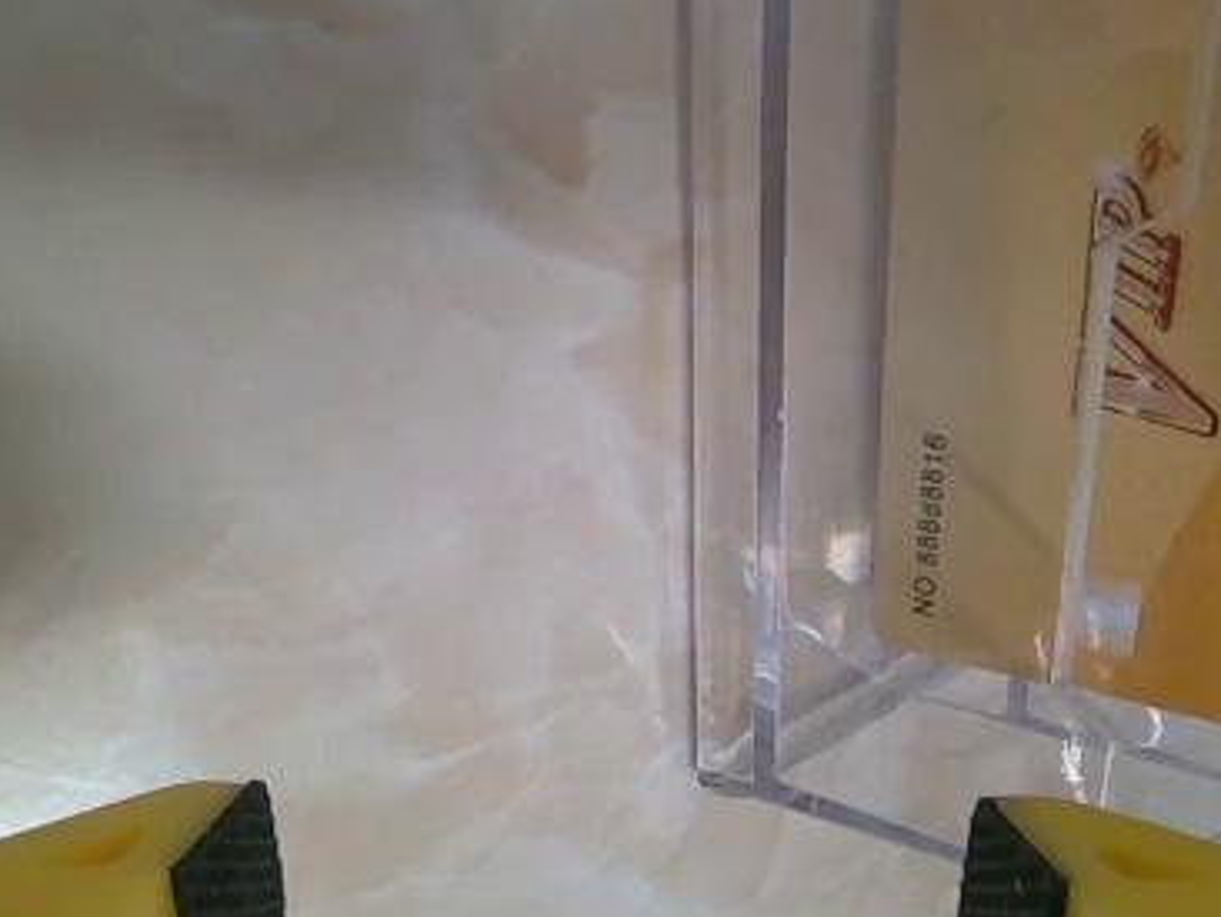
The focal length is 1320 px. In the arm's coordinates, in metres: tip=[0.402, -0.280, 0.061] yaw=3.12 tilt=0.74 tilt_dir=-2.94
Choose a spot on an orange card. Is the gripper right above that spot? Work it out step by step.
Orange card: pixel (1202, 301)
Where the gripper would land: (320, 630)
Gap right in the image ≈ 0.084 m
Gap up in the image ≈ 0.027 m
Image right, in the arm's axes = (cos(yaw), sin(yaw)) = (cos(3.12), sin(3.12)) = (-1.000, 0.022)
Image up, in the arm's axes = (-sin(yaw), cos(yaw)) = (-0.022, -1.000)
Move = gap right × image right + gap up × image up = 0.084 × (-1.000, 0.022) + 0.027 × (-0.022, -1.000) = (-0.085, -0.025) m
Target = tip + move = (0.402, -0.280) + (-0.085, -0.025) = (0.317, -0.305) m
Distance to move = √((-0.085)² + (-0.025)²) = 0.089 m
Lined up (within 0.02 m)? 0.089 ≥ 0.02, so no
